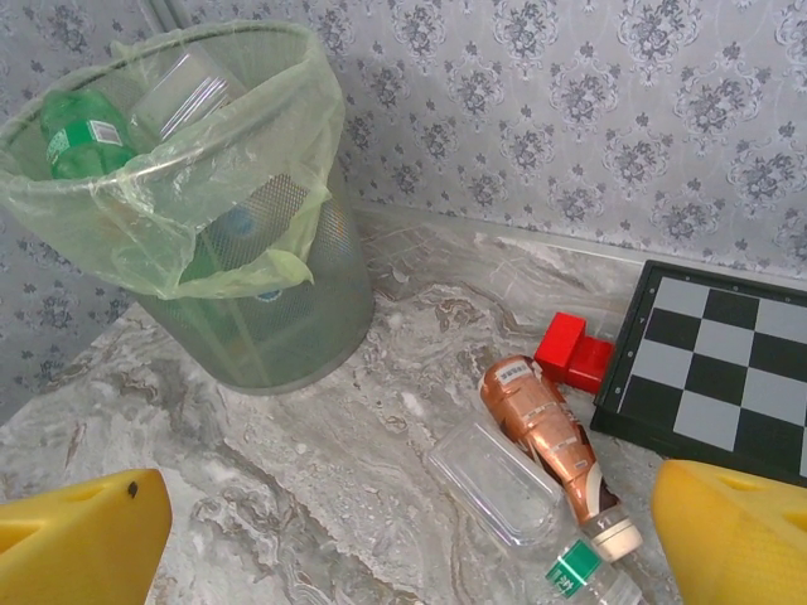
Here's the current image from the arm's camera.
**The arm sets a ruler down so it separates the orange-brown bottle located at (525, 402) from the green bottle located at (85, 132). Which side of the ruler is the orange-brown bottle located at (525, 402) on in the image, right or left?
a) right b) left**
a

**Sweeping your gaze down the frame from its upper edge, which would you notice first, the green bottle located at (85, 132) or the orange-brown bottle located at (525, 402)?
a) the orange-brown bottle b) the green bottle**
b

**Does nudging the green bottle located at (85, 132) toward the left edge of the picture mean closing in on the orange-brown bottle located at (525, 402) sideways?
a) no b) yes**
a

